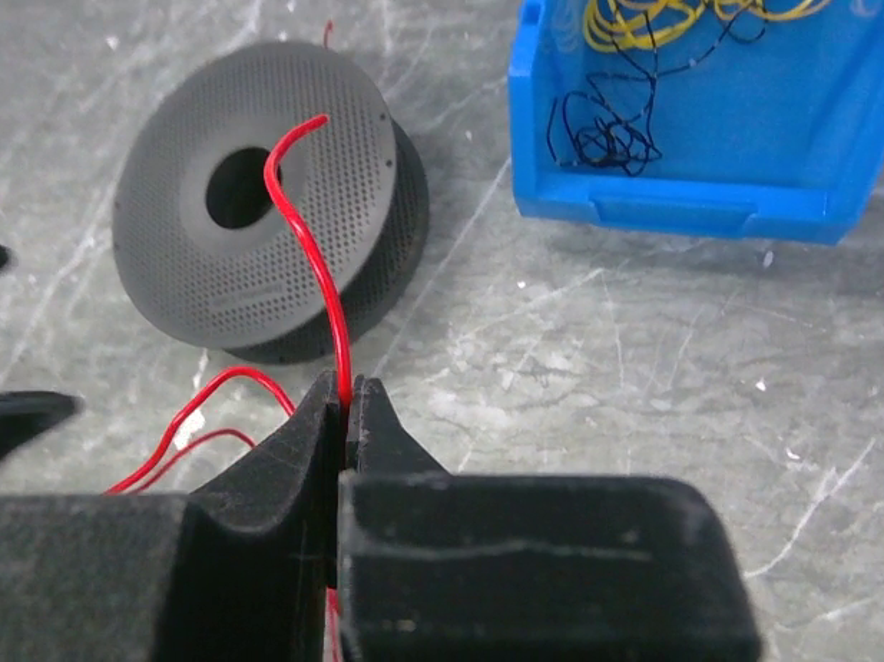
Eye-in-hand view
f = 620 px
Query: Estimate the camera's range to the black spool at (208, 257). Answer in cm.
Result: It's 37.6 centimeters away.
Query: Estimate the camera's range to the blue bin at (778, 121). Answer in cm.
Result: It's 33.7 centimeters away.
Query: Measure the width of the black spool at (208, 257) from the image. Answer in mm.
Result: Probably around 206 millimeters.
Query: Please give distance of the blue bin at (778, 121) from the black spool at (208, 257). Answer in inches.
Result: I get 13.1 inches.
